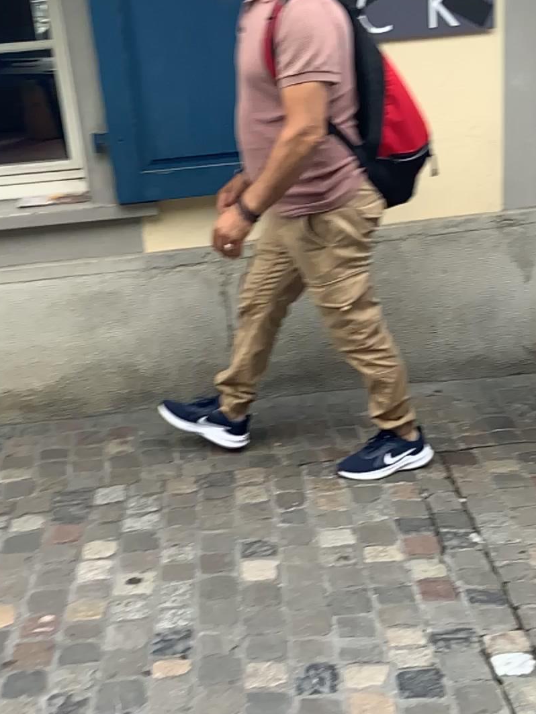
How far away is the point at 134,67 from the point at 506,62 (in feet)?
3.94

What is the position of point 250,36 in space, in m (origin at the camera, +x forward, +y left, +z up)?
(2.68, 0.04, 0.78)

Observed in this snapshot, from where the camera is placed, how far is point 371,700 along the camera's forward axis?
2130mm

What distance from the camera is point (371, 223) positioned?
294 centimetres

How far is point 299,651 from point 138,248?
1503 millimetres

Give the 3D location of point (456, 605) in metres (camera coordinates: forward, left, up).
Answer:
(2.44, -0.44, -0.58)

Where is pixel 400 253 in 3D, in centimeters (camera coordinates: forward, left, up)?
(354, -44, 34)

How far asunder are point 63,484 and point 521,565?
1.34 m

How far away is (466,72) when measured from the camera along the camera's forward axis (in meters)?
3.46

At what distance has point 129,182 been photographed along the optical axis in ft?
10.8

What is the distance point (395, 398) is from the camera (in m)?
3.03

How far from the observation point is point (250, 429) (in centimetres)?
334

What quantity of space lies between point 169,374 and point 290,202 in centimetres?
97

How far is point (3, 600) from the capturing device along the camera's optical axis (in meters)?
2.58

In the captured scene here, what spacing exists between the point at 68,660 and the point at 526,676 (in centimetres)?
98

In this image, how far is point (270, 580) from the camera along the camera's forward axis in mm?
2581

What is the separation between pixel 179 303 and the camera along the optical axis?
11.4 feet
